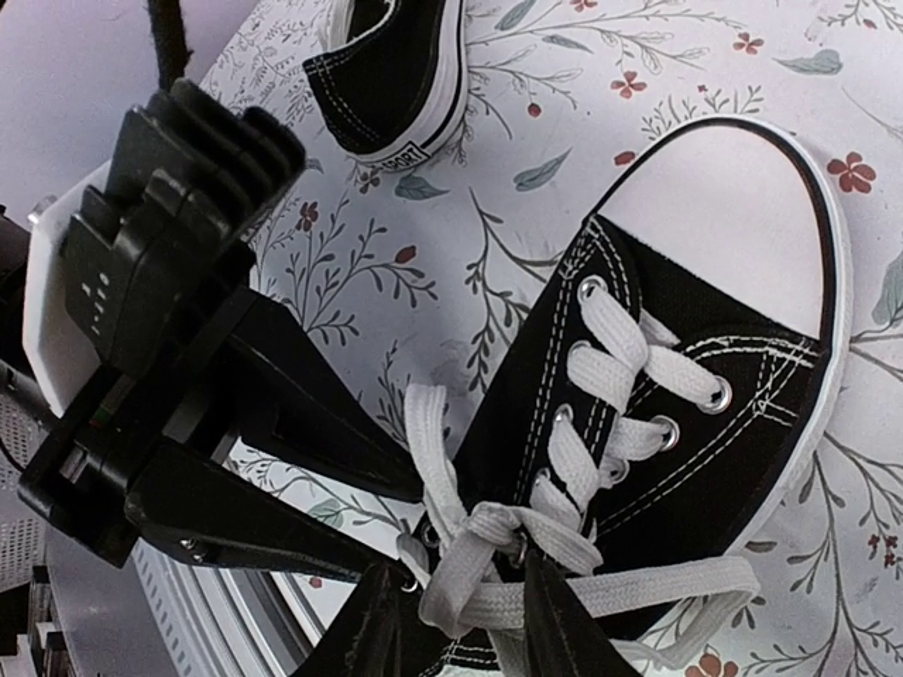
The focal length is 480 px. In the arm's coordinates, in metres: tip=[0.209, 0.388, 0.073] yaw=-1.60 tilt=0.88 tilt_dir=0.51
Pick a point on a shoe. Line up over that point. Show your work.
Shoe: at (390, 76)
Where the gripper would land: (460, 582)
Error right in the image ≈ -0.041 m
Error up in the image ≈ 0.180 m
Image right, in the arm's axes = (cos(yaw), sin(yaw)) = (cos(-1.60), sin(-1.60)) = (-0.029, -1.000)
Image up, in the arm's axes = (-sin(yaw), cos(yaw)) = (1.000, -0.029)
Move = error right · image right + error up · image up = -0.041 · (-0.029, -1.000) + 0.180 · (1.000, -0.029) = (0.181, 0.036) m
Target = tip + move = (0.209, 0.388) + (0.181, 0.036) = (0.390, 0.424) m
Distance to move = √(0.181² + 0.036²) = 0.185 m
Lined up before moving (within 0.02 m)? 0.185 ≥ 0.02, so no
